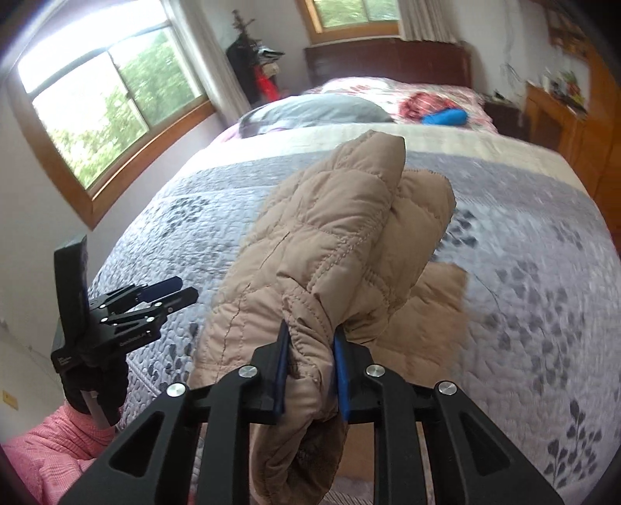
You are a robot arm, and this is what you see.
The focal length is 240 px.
(1) What's the depth of point x=501, y=220 in this frame? (in inches)
Solution: 12.2 inches
(2) what depth is the jacket at x=337, y=241 at
(in inches)
Solution: 4.9 inches
(3) Could you tell me how far apart point x=282, y=296 and the jacket at x=337, y=241 really are? (in inches)
Solution: 1.6 inches
(4) Depth to point x=246, y=89, please. (in inches)
Solution: 70.9 inches
